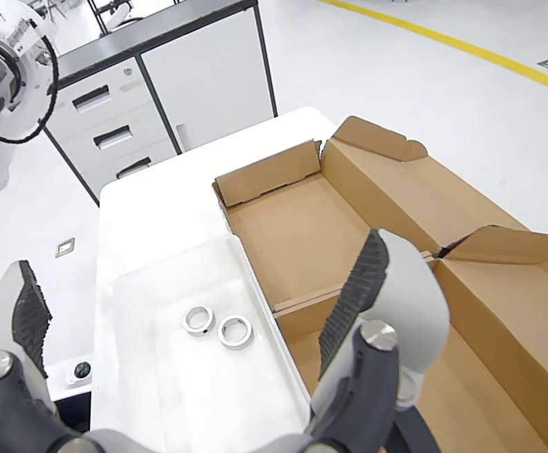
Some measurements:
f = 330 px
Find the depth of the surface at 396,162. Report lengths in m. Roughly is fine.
Looks like 0.72 meters.
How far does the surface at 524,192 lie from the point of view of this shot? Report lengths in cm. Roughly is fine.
That's 151 centimeters.
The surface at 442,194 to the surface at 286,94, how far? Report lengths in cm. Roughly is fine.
approx 209 centimeters
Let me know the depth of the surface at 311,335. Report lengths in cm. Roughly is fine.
Around 45 centimeters.
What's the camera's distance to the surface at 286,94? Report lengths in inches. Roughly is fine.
Roughly 98 inches from the viewpoint.
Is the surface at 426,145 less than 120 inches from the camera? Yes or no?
yes
